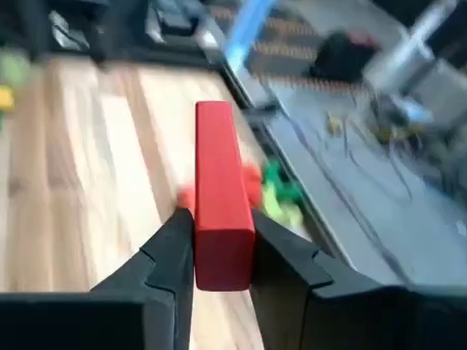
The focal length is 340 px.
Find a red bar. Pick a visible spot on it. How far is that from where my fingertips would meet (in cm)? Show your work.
Where the fingertips would meet: pixel (218, 223), depth ≈ 10.9 cm
Red bar: pixel (224, 221), depth ≈ 8.9 cm
Ahead = object depth - fingertip depth = 8.9 - 10.9 = -2.0 cm
Right of the fingertips ≈ 0.0 cm
Down from the fingertips ≈ -0.4 cm
Straight-line distance = sqrt(ahead^2 + right^2 + down^2) = sqrt((-2.0)^2 + 0.0^2 + (-0.4)^2) = 2.0 cm
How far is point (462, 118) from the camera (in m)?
2.604
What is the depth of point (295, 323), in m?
0.071
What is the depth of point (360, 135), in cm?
255.5
